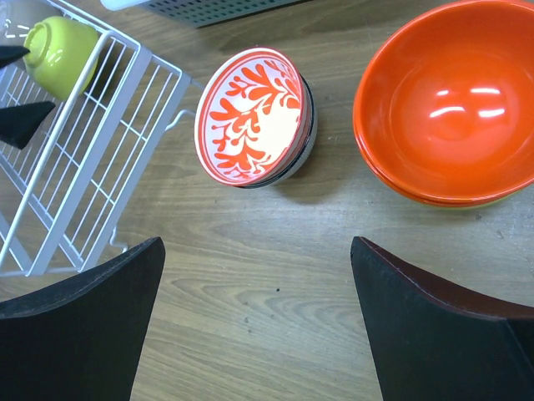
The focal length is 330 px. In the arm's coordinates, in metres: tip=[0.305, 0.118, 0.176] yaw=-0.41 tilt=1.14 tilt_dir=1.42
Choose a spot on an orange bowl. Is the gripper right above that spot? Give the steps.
Orange bowl: pixel (444, 116)
Spot straight below the gripper: (351, 255)
Offset right in the picture: about 0.082 m
Offset up in the picture: about 0.082 m
Picture right, in the arm's axes = (cos(yaw), sin(yaw)) = (cos(-0.41), sin(-0.41)) = (0.917, -0.399)
Picture up, in the arm's axes = (-sin(yaw), cos(yaw)) = (0.399, 0.917)
Move = offset right * picture right + offset up * picture up = 0.082 * (0.917, -0.399) + 0.082 * (0.399, 0.917) = (0.108, 0.042) m
Target = tip + move = (0.305, 0.118) + (0.108, 0.042) = (0.413, 0.160) m
Length of the move = sqrt(0.108^2 + 0.042^2) = 0.116 m
Lined up (within 0.02 m)? 0.116 >= 0.02, so no
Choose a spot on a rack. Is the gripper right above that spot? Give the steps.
Rack: pixel (75, 177)
Spot straight below the gripper: (351, 255)
Offset right in the picture: about -0.235 m
Offset up in the picture: about 0.078 m
Picture right, in the arm's axes = (cos(yaw), sin(yaw)) = (cos(-0.41), sin(-0.41)) = (0.917, -0.399)
Picture up, in the arm's axes = (-sin(yaw), cos(yaw)) = (0.399, 0.917)
Move = offset right * picture right + offset up * picture up = -0.235 * (0.917, -0.399) + 0.078 * (0.399, 0.917) = (-0.184, 0.165) m
Target = tip + move = (0.305, 0.118) + (-0.184, 0.165) = (0.121, 0.283) m
Length of the move = sqrt((-0.184)^2 + 0.165^2) = 0.247 m
Lined up (within 0.02 m)? 0.247 >= 0.02, so no
